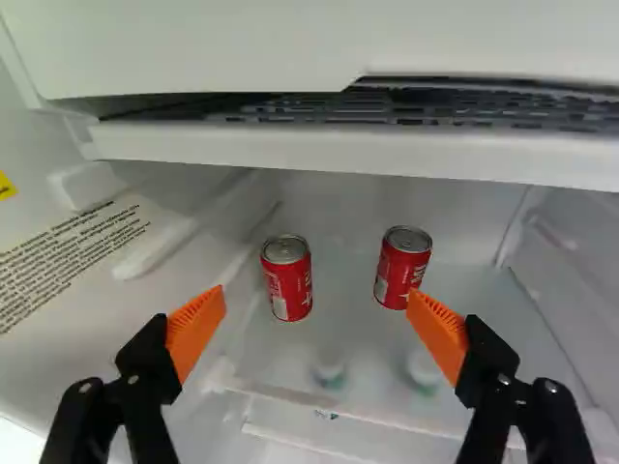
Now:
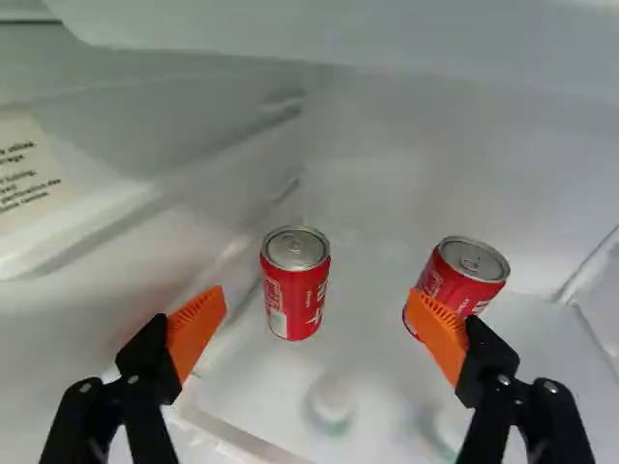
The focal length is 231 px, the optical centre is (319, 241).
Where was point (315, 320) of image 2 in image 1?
[307, 302]
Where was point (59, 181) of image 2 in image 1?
[149, 222]
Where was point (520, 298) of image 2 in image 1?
[467, 268]
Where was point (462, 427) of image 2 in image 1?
[427, 365]
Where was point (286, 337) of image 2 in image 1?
[287, 319]
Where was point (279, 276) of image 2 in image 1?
[276, 270]
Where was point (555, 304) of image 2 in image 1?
[494, 268]
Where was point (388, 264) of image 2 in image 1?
[362, 258]
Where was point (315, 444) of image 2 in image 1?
[320, 392]
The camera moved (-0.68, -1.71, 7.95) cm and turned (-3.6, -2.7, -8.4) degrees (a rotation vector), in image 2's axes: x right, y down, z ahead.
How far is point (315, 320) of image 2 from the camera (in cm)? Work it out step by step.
Same point in image 1: (307, 302)
Lens distortion: small
With the camera's turn undone = (307, 302) rotated by (3.6, 2.7, 8.4) degrees = (310, 285)
Shift in y = 285 − 320 = -35 px
Pixels from centre = 285 − 241 = 44 px
Depth = (focal length × move down − pixels from centre × move ahead) / shift = (231 × (-1.71) − 44 × 7.95) / (-35) = (-395.01 − 349.8) / (-35) = -744.81 / (-35) = 21.3 cm
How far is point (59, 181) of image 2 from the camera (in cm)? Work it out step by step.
Same point in image 1: (149, 222)
Lens distortion: too large to triangulate
Depth ≈ 8.3 cm
